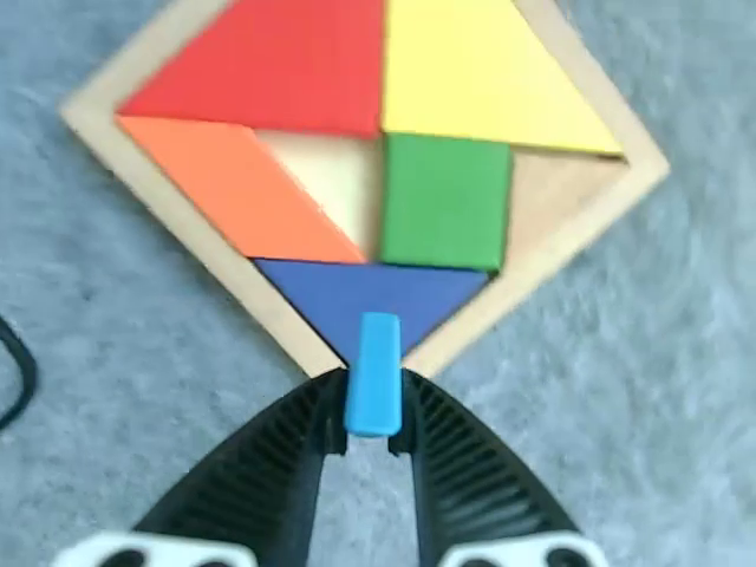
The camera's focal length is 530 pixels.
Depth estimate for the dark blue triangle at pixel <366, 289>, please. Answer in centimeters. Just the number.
15.3
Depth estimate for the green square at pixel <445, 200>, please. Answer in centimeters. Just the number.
14.9
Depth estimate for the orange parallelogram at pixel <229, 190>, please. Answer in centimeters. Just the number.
14.5
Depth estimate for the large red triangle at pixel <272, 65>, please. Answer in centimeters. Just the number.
14.0
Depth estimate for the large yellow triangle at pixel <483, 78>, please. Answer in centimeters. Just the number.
14.4
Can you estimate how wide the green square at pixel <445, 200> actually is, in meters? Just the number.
0.035
